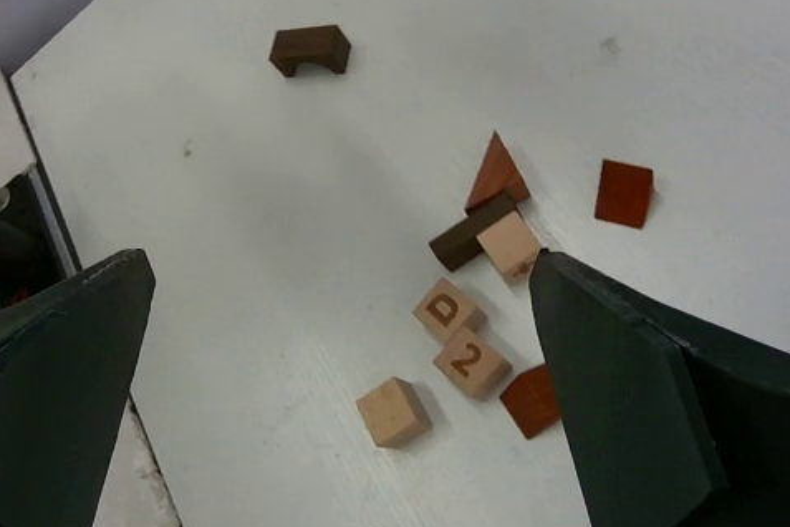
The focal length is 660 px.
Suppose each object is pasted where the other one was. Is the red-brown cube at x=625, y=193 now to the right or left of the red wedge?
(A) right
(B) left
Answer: B
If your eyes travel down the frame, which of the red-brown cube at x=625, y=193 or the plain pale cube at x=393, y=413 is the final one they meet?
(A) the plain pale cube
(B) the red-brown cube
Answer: A
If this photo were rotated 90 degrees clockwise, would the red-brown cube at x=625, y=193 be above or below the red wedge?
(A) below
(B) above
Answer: A
